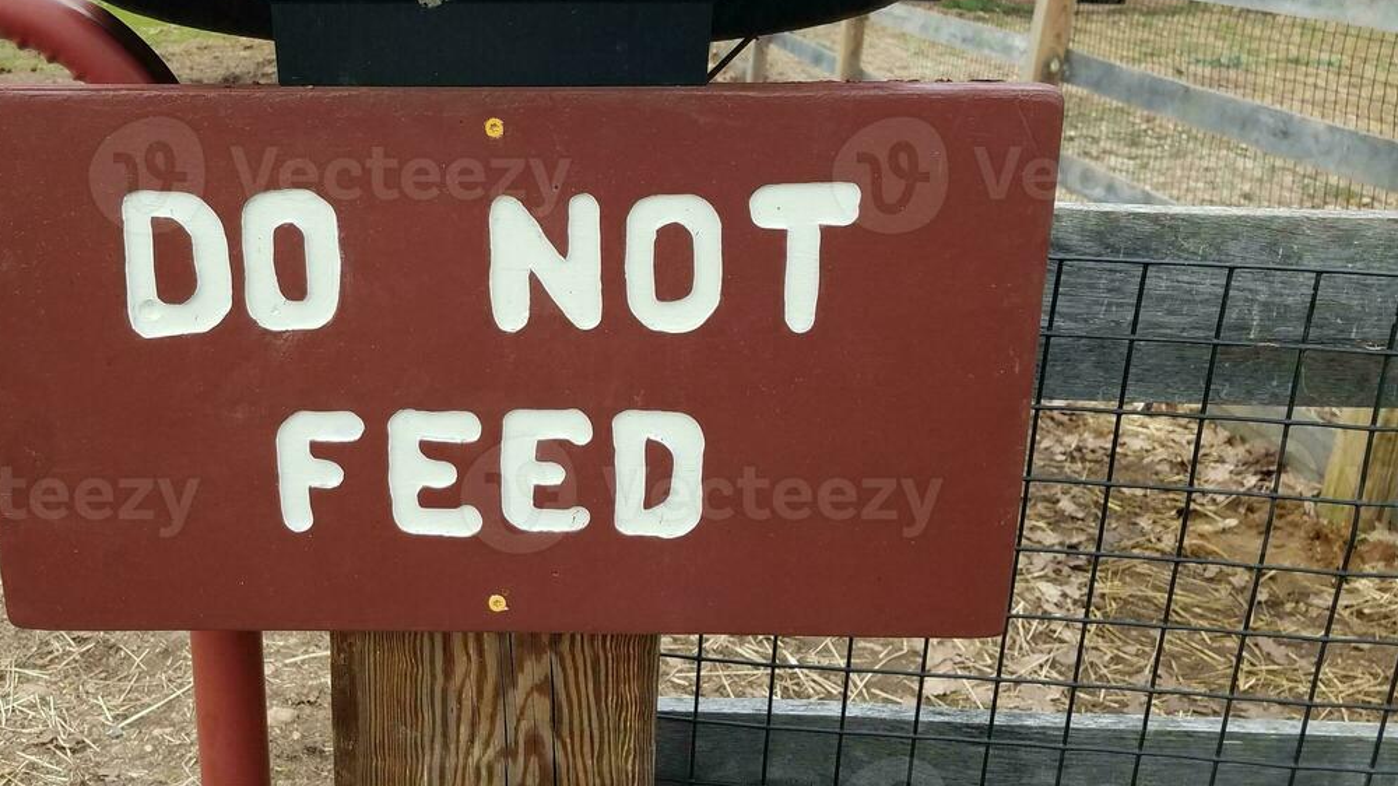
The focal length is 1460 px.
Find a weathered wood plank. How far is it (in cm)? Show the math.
Position in the image: (955, 32)
Edge pixels: (873, 13), (1026, 51)
Span in pixels = √((1026 - 873)² + (51 - 13)²) = 158 px
True span ≈ 47.3 cm
Distance from the camera = focal length × true span / span in pixels = 1460 × 47.3 / 158 = 437.1 cm
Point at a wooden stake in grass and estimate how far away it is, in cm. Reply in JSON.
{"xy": [1056, 4], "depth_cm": 362.2}
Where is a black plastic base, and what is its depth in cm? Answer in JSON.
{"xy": [491, 6], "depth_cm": 65.2}
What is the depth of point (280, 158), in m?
0.642
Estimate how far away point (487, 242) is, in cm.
65.1
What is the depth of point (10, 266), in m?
0.662
